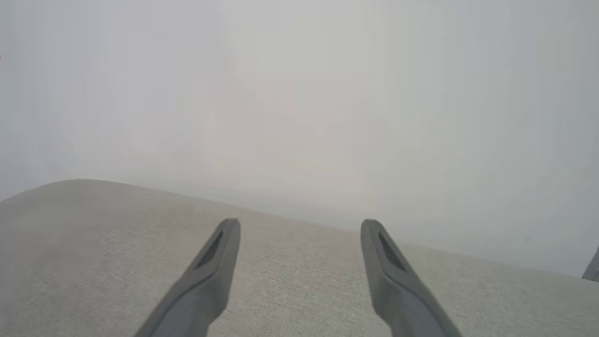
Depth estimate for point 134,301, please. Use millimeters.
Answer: It's roughly 291 mm from the lens.
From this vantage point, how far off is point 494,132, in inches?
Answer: The depth is 17.4 in.
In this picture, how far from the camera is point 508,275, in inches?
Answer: The camera is 13.7 in from point 508,275.
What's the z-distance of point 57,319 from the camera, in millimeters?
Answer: Around 272 mm.
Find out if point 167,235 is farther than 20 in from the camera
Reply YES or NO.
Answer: NO
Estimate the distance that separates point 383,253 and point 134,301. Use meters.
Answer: Straight line: 0.293 m.
